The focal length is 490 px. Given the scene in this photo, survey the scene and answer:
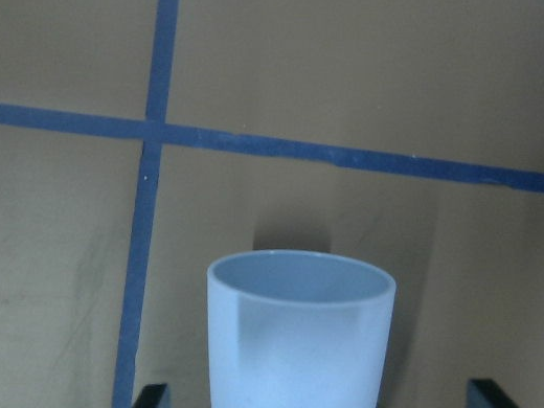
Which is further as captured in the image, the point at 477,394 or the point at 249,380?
the point at 249,380

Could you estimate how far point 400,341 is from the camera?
246 millimetres

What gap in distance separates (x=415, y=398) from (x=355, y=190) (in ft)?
0.367

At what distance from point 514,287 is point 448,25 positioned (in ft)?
0.442

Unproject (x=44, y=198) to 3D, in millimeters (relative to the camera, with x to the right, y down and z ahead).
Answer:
(-111, -3, 239)

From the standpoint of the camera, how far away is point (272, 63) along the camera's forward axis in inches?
9.32

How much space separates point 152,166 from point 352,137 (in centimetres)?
9.9

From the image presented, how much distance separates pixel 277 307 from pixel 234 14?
14.5 centimetres

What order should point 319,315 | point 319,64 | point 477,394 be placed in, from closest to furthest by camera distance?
1. point 477,394
2. point 319,315
3. point 319,64

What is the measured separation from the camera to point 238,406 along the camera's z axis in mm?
184

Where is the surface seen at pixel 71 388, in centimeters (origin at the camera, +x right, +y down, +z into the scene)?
(-10.1, 9.3, 24.5)

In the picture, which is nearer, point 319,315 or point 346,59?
point 319,315

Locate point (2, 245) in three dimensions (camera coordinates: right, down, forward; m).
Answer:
(-0.132, 0.020, 0.240)

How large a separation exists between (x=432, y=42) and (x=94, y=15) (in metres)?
0.163

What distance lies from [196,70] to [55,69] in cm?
6.7

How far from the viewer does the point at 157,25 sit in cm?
23.5

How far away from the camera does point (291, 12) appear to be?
23.6 cm

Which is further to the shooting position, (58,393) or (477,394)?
(58,393)

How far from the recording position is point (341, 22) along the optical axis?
0.236m

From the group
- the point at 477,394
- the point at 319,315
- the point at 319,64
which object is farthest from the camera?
the point at 319,64

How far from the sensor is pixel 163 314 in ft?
0.798

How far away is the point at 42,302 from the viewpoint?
24.2cm

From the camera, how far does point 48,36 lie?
23.5 cm
